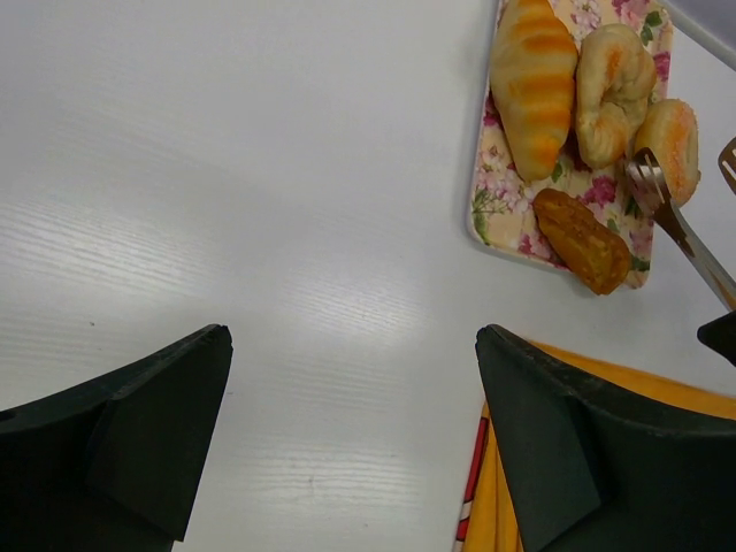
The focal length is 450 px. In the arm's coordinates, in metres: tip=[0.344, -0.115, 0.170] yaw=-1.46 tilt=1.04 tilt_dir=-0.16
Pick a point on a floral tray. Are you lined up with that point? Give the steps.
Floral tray: at (497, 206)
Spot straight below the gripper: (263, 329)
Offset right in the picture ≈ 0.189 m
Offset up in the picture ≈ 0.099 m
Picture right, in the arm's axes = (cos(yaw), sin(yaw)) = (cos(-1.46), sin(-1.46)) = (0.111, -0.994)
Picture up, in the arm's axes = (-sin(yaw), cos(yaw)) = (0.994, 0.111)
Move = offset right · picture right + offset up · picture up = 0.189 · (0.111, -0.994) + 0.099 · (0.994, 0.111) = (0.119, -0.177) m
Goal = tip + move = (0.344, -0.115) + (0.119, -0.177) = (0.463, -0.292) m
Distance to move = √(0.119² + (-0.177)²) = 0.213 m
Lined up (within 0.02 m)? 0.213 ≥ 0.02, so no
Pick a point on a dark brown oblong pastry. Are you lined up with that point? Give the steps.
Dark brown oblong pastry: at (581, 240)
Spot straight below the gripper: (263, 329)
Offset right in the picture ≈ 0.249 m
Offset up in the picture ≈ 0.070 m
Picture right, in the arm's axes = (cos(yaw), sin(yaw)) = (cos(-1.46), sin(-1.46)) = (0.111, -0.994)
Picture up, in the arm's axes = (-sin(yaw), cos(yaw)) = (0.994, 0.111)
Move = offset right · picture right + offset up · picture up = 0.249 · (0.111, -0.994) + 0.070 · (0.994, 0.111) = (0.097, -0.240) m
Goal = tip + move = (0.344, -0.115) + (0.097, -0.240) = (0.441, -0.355) m
Distance to move = √(0.097² + (-0.240)²) = 0.259 m
Lined up (within 0.02 m)? 0.259 ≥ 0.02, so no
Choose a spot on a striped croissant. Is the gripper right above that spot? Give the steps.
Striped croissant: at (531, 78)
Spot straight below the gripper: (263, 329)
Offset right in the picture ≈ 0.185 m
Offset up in the picture ≈ 0.185 m
Picture right, in the arm's axes = (cos(yaw), sin(yaw)) = (cos(-1.46), sin(-1.46)) = (0.111, -0.994)
Picture up, in the arm's axes = (-sin(yaw), cos(yaw)) = (0.994, 0.111)
Move = offset right · picture right + offset up · picture up = 0.185 · (0.111, -0.994) + 0.185 · (0.994, 0.111) = (0.204, -0.163) m
Goal = tip + move = (0.344, -0.115) + (0.204, -0.163) = (0.548, -0.278) m
Distance to move = √(0.204² + (-0.163)²) = 0.261 m
Lined up (within 0.02 m)? 0.261 ≥ 0.02, so no
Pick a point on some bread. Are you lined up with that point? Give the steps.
Bread: at (675, 135)
Spot straight below the gripper: (263, 329)
Offset right in the picture ≈ 0.329 m
Offset up in the picture ≈ 0.160 m
Picture right, in the arm's axes = (cos(yaw), sin(yaw)) = (cos(-1.46), sin(-1.46)) = (0.111, -0.994)
Picture up, in the arm's axes = (-sin(yaw), cos(yaw)) = (0.994, 0.111)
Move = offset right · picture right + offset up · picture up = 0.329 · (0.111, -0.994) + 0.160 · (0.994, 0.111) = (0.196, -0.309) m
Goal = tip + move = (0.344, -0.115) + (0.196, -0.309) = (0.540, -0.424) m
Distance to move = √(0.196² + (-0.309)²) = 0.366 m
Lined up (within 0.02 m)? 0.366 ≥ 0.02, so no
